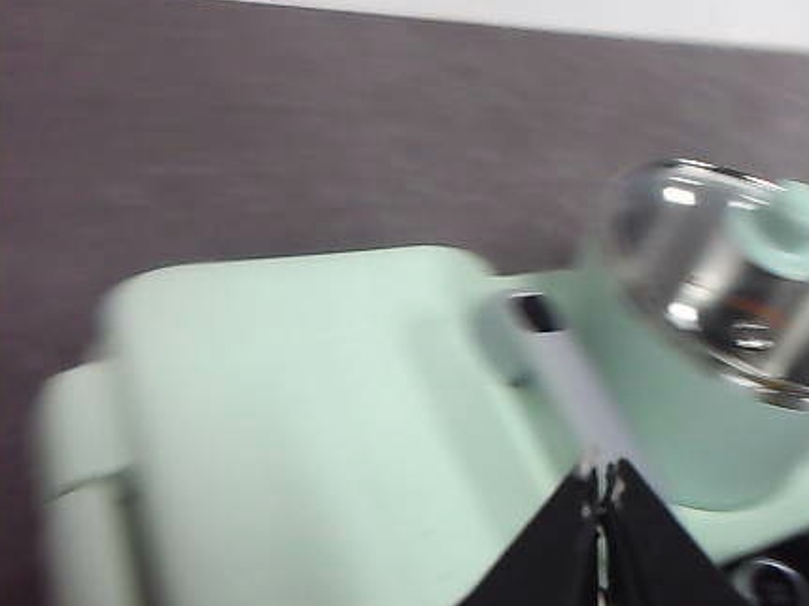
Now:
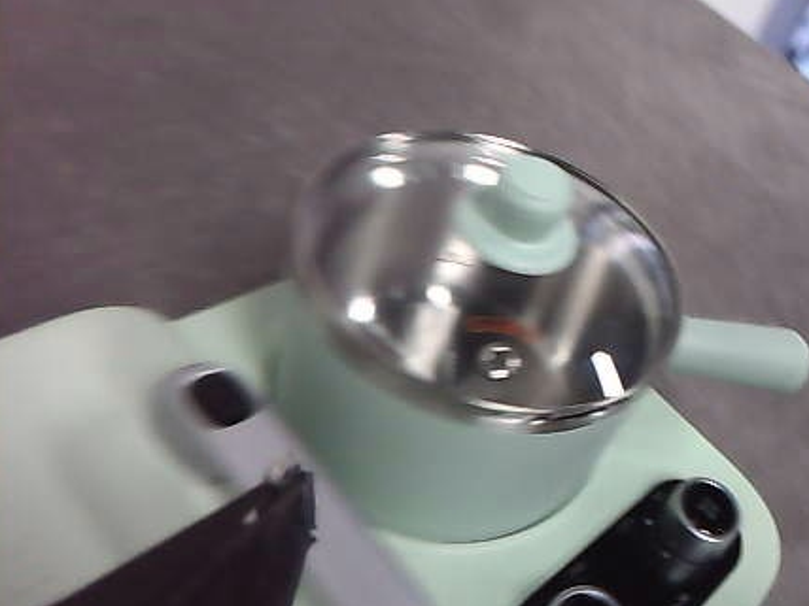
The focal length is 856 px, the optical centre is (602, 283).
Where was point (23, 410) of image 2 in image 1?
[385, 300]
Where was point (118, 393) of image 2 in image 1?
[448, 306]
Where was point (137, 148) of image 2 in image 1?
[453, 159]
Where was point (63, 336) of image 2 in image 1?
[415, 259]
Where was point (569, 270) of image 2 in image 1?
out of view
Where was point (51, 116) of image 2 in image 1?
[397, 123]
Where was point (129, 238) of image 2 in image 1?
[439, 222]
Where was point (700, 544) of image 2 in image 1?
out of view
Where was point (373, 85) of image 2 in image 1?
[636, 149]
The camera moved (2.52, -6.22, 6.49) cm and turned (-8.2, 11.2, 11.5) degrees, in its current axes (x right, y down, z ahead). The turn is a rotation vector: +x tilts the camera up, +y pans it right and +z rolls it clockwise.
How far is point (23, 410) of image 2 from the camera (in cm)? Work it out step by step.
In image 1: (385, 300)
Lens distortion: small
Corrected for the turn = (385, 300) rotated by (8.2, -11.2, -11.5) degrees = (191, 238)
Shift in y = 238 - 410 = -172 px
Pixels from centre = 238 - 283 = -45 px
Depth = (focal length * move down - pixels from centre * move ahead) / shift = (856 * (-6.22) - (-45) * 6.49) / (-172) = (-5324.32 - (-292.05)) / (-172) = -5032.27 / (-172) = 29.3 cm
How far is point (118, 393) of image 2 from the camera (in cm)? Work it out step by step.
In image 1: (448, 306)
Lens distortion: small
Corrected for the turn = (448, 306) rotated by (8.2, -11.2, -11.5) degrees = (262, 231)
Shift in y = 231 - 393 = -162 px
Pixels from centre = 231 - 283 = -52 px
Depth = (focal length * move down - pixels from centre * move ahead) / shift = (856 * (-6.22) - (-52) * 6.49) / (-162) = (-5324.32 - (-337.48)) / (-162) = -4986.84 / (-162) = 30.8 cm
